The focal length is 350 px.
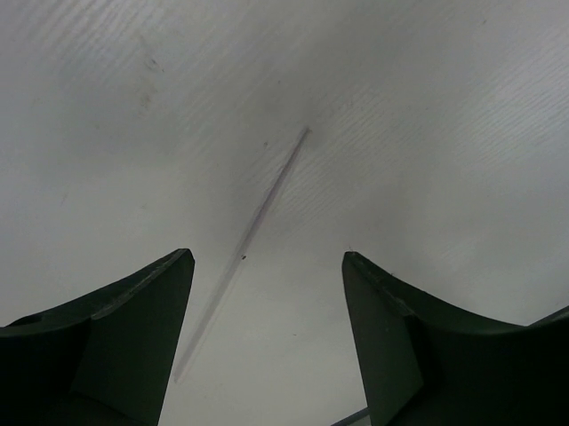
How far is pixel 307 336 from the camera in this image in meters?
0.269

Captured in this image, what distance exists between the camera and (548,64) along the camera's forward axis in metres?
0.161

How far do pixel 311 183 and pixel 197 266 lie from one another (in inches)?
3.51

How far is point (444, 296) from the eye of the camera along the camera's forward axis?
0.254 metres

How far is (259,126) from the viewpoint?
16.8cm

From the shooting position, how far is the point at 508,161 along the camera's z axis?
0.190m

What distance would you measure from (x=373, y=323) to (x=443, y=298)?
0.180 metres

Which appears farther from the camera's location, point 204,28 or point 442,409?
point 204,28

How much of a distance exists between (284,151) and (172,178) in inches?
2.36

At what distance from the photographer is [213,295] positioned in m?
0.234

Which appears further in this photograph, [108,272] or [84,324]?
[108,272]

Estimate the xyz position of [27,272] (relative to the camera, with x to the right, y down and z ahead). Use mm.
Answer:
(-155, 33, 209)

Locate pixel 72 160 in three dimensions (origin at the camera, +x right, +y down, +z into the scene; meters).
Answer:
(-0.103, -0.029, 0.170)

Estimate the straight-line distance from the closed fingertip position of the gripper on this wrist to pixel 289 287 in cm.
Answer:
9.1

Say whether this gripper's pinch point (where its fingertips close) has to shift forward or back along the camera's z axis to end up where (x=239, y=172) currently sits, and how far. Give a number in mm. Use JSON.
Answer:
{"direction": "forward", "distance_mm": 33}

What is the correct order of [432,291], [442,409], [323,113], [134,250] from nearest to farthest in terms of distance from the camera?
[442,409] < [323,113] < [134,250] < [432,291]

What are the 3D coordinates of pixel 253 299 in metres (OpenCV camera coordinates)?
(-0.019, 0.056, 0.239)

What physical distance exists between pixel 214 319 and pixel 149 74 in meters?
0.167

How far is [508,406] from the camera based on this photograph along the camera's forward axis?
0.161 ft

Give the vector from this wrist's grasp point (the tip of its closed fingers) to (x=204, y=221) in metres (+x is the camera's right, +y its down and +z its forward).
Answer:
(-0.038, -0.015, 0.048)

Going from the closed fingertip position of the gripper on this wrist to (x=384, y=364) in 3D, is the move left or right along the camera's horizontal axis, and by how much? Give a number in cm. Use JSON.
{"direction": "right", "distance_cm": 3.3}

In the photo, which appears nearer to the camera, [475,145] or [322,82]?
[322,82]

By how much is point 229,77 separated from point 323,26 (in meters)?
0.045

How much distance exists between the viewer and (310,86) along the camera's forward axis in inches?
6.26

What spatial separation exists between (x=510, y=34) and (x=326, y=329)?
0.213 m

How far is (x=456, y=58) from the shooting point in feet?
0.514

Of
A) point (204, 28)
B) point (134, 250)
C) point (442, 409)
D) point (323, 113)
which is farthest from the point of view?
point (134, 250)
